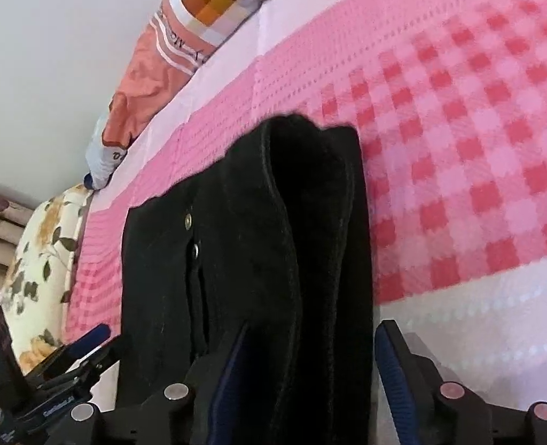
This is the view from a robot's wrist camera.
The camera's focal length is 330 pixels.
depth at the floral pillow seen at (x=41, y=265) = 28.1 inches
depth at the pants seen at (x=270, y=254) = 5.0 inches
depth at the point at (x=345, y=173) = 5.8 inches
